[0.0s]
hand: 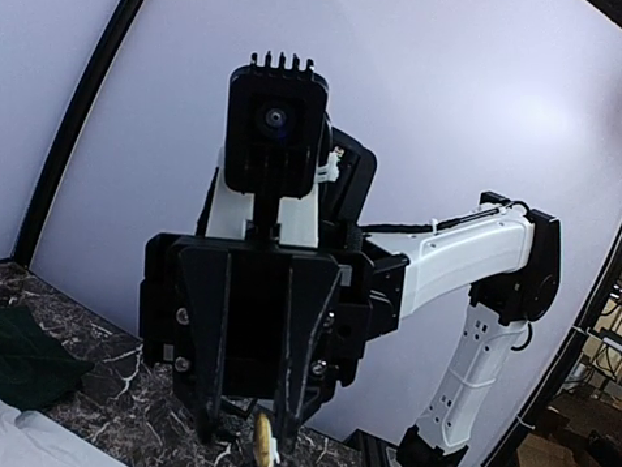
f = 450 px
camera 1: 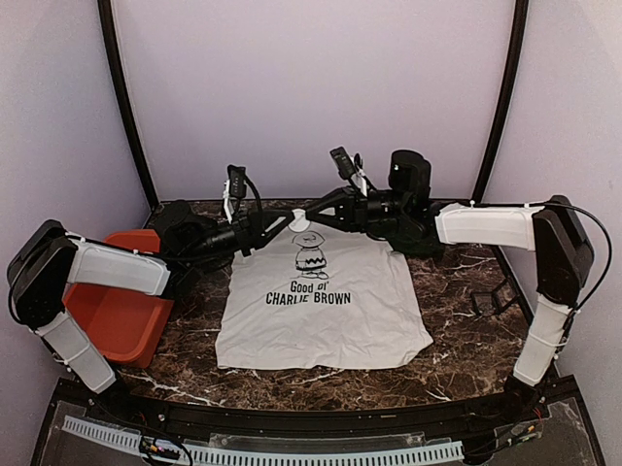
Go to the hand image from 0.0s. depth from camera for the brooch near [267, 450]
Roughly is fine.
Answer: 93mm
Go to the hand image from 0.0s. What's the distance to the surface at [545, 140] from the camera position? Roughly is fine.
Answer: 716mm
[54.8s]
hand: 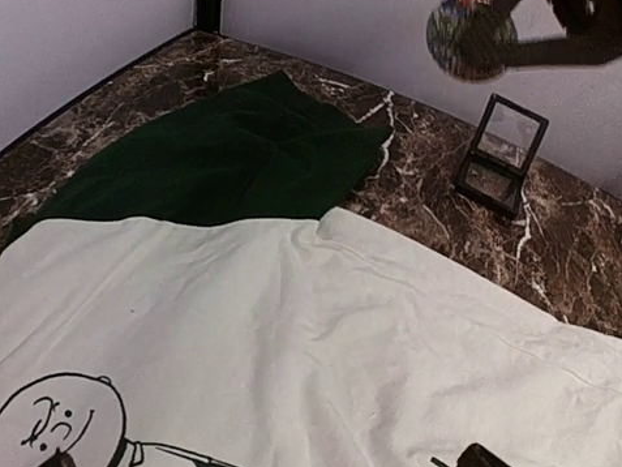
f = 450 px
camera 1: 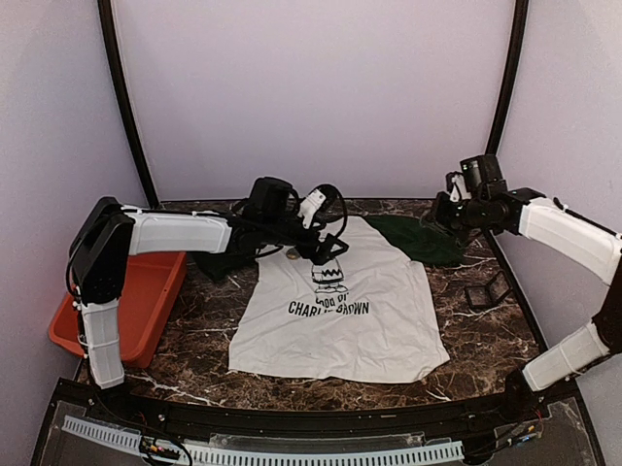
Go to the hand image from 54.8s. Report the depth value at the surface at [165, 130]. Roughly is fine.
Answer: 392mm
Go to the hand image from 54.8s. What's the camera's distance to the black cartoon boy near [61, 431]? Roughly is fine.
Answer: 216mm
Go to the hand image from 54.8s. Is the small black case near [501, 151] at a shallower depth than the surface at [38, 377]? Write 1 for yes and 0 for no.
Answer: 0
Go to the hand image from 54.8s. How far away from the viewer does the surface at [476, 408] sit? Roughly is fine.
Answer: 275mm
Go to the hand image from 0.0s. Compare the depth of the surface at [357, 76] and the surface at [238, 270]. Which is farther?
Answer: The surface at [357, 76]
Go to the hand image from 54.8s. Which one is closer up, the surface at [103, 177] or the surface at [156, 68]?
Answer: The surface at [103, 177]
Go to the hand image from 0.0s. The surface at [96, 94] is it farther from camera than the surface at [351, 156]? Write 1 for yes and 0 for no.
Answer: 1
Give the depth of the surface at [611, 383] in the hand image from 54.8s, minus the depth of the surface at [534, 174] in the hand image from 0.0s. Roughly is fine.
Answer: -436mm
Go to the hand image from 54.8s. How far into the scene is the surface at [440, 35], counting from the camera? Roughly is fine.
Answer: 194mm
